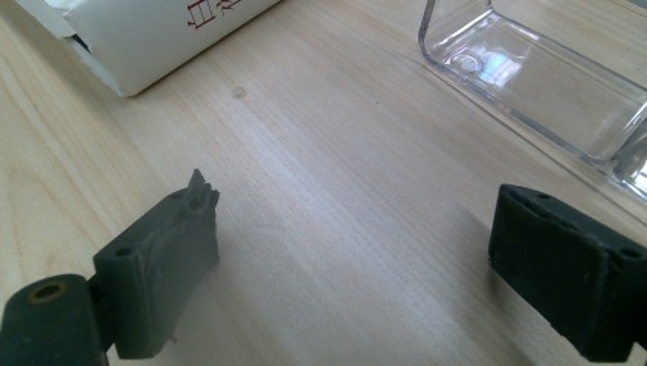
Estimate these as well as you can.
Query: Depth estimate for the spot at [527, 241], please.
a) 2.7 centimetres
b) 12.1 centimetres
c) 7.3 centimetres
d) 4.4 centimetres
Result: c) 7.3 centimetres
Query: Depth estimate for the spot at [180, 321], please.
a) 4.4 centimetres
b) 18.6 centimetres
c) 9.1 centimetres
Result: c) 9.1 centimetres
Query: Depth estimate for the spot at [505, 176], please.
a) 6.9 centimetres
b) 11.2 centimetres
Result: b) 11.2 centimetres
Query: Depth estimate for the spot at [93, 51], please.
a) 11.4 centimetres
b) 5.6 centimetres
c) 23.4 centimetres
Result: a) 11.4 centimetres
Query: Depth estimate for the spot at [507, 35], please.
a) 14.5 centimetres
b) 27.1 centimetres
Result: a) 14.5 centimetres
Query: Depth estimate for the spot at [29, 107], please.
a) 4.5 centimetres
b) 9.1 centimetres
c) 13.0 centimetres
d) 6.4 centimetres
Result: c) 13.0 centimetres
